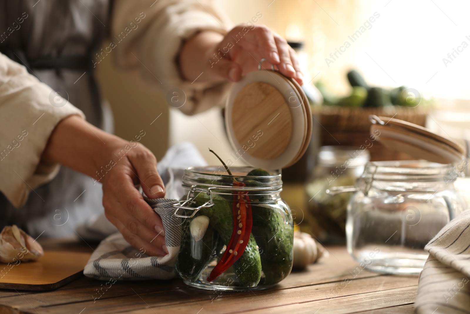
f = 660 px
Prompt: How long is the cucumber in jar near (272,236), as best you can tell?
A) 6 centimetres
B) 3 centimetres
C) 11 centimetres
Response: C

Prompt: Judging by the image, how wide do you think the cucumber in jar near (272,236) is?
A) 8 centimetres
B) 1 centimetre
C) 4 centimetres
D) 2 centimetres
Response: C

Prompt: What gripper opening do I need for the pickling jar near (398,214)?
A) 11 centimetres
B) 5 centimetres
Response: A

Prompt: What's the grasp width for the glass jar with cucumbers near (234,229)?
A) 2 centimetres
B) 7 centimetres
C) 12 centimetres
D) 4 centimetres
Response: C

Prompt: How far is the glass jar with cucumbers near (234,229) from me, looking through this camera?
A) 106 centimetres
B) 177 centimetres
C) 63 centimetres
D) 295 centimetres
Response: C

